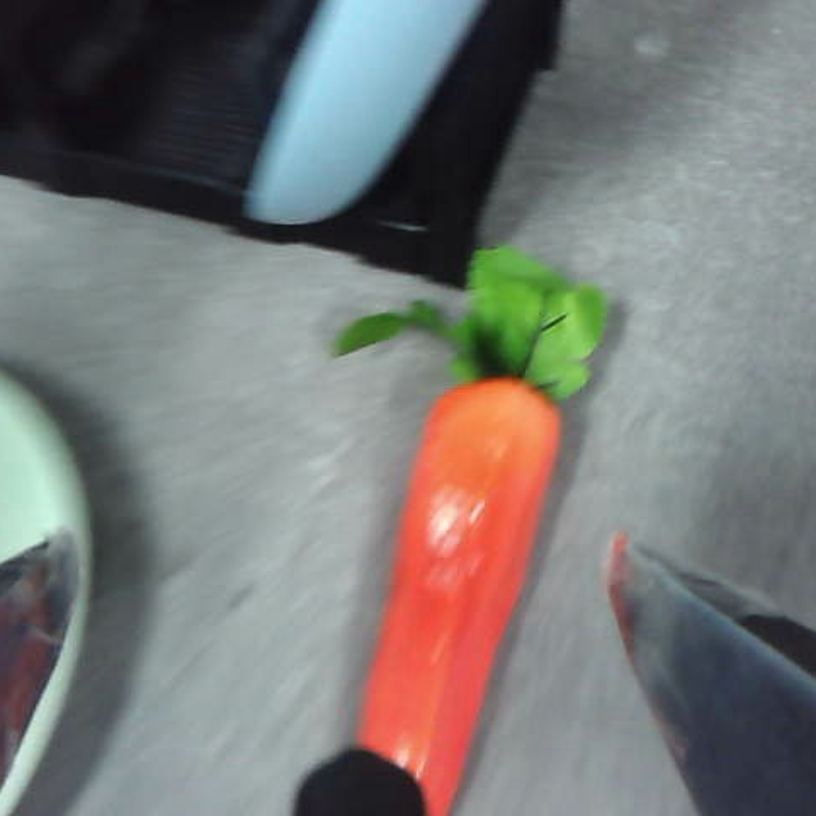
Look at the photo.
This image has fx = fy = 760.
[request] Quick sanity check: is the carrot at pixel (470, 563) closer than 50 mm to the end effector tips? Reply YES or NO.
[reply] NO
